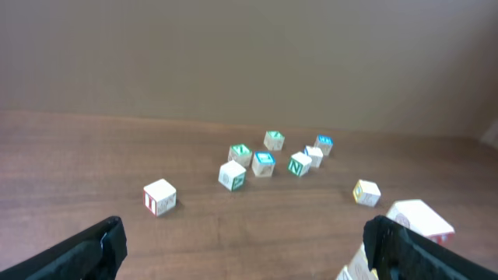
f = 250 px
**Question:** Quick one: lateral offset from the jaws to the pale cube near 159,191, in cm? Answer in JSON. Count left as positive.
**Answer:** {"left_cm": 11.6}

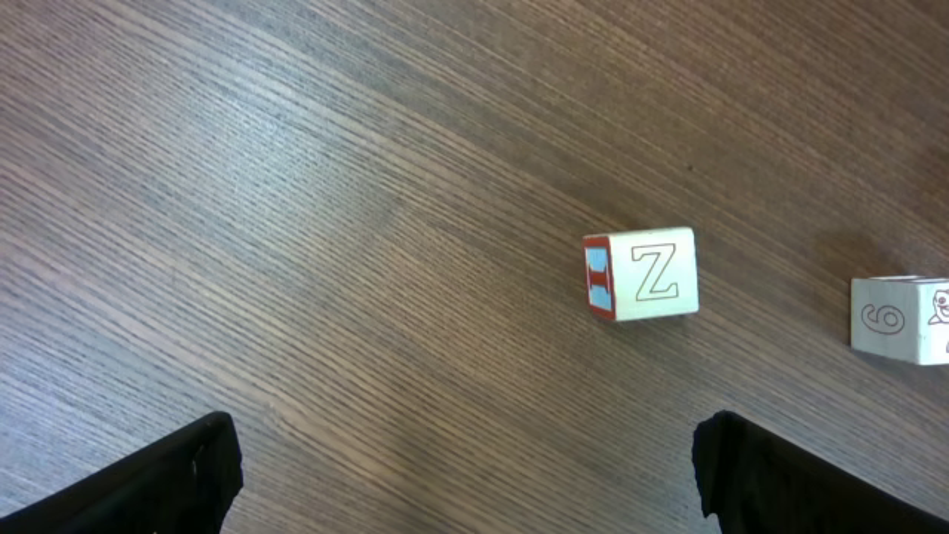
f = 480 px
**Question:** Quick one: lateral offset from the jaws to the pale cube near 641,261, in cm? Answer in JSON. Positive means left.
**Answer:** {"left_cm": -5.6}

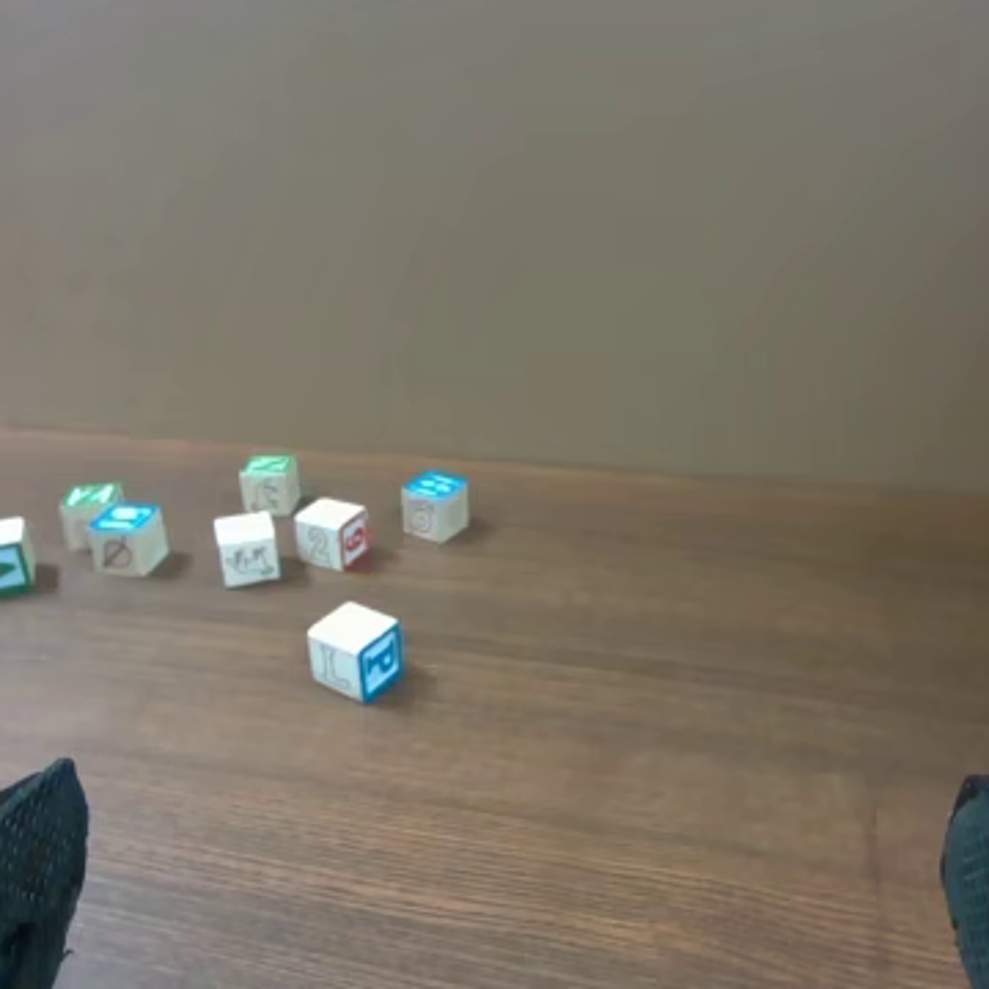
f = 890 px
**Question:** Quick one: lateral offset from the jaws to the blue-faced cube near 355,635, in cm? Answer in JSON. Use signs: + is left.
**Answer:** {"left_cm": 7.4}

